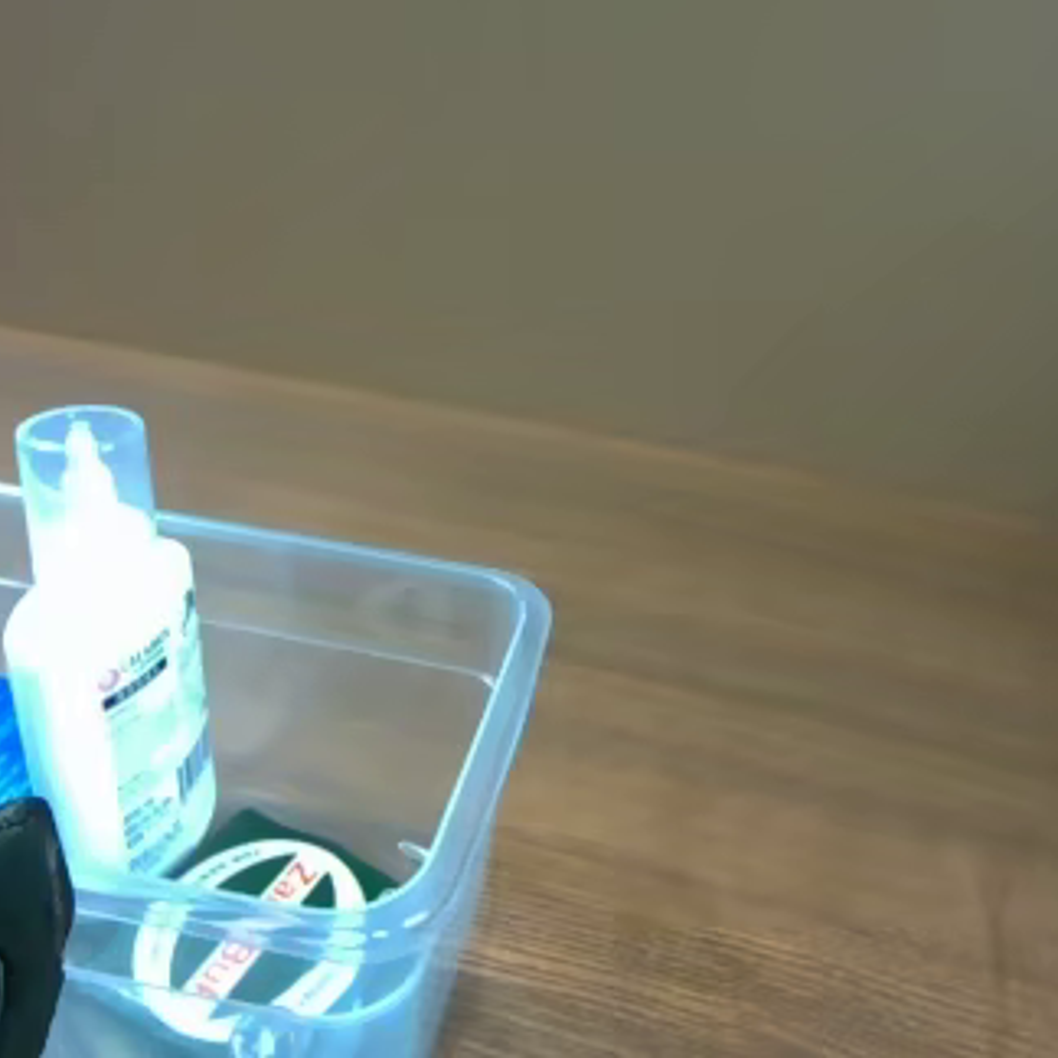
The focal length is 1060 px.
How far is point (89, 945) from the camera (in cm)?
24.4
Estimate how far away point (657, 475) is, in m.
0.596
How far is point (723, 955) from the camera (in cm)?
31.1
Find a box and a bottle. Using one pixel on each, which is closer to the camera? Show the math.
Box: pixel (370, 644), depth ≈ 31.8 cm
Bottle: pixel (102, 631), depth ≈ 26.4 cm
Compare the depths: 26.4 < 31.8
Closer to the camera: bottle
